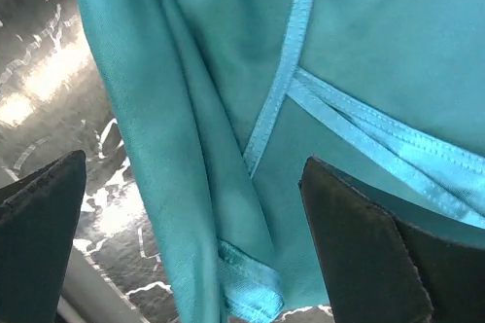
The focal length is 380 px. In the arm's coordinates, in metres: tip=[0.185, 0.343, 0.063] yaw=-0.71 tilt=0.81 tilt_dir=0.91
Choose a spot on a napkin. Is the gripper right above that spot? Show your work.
Napkin: pixel (364, 24)
Spot straight below the gripper: (192, 155)
Error right in the image ≈ 0.084 m
Error up in the image ≈ 0.062 m
Image right, in the arm's axes = (cos(yaw), sin(yaw)) = (cos(-0.71), sin(-0.71)) = (0.758, -0.652)
Image up, in the arm's axes = (-sin(yaw), cos(yaw)) = (0.652, 0.758)
Move = error right · image right + error up · image up = 0.084 · (0.758, -0.652) + 0.062 · (0.652, 0.758) = (0.104, -0.008) m
Target = tip + move = (0.185, 0.343) + (0.104, -0.008) = (0.289, 0.335) m
Length of the move = √(0.104² + (-0.008)²) = 0.104 m
Lined up (within 0.02 m)? 0.104 ≥ 0.02, so no
